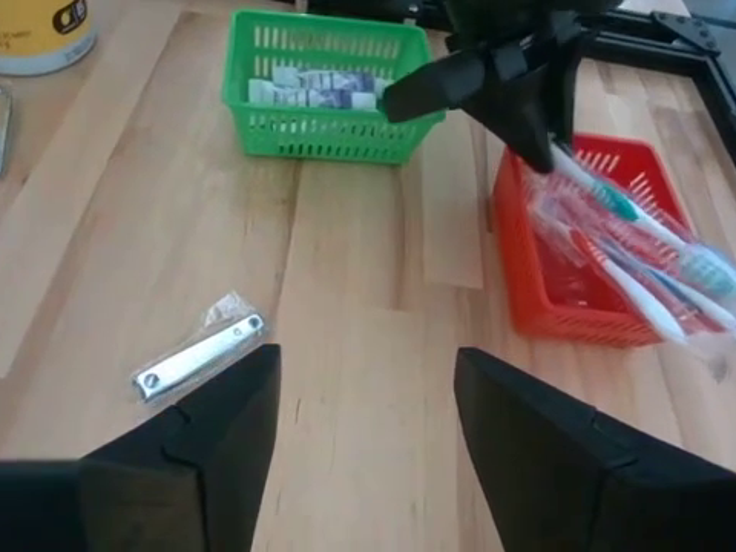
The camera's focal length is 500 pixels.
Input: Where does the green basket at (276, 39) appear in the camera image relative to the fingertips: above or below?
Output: The green basket at (276, 39) appears above the fingertips in the camera image.
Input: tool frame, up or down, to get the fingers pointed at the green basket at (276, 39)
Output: The gripper should go up.
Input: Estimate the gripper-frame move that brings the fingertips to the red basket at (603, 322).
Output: You'd move 5.6 in right, 2.6 in down and 6.2 in forward.
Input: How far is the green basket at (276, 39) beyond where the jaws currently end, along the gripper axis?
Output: Around 13.4 in forward.
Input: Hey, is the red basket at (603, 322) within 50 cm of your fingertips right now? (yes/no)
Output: Yes
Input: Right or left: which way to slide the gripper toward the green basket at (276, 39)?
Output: That's left.
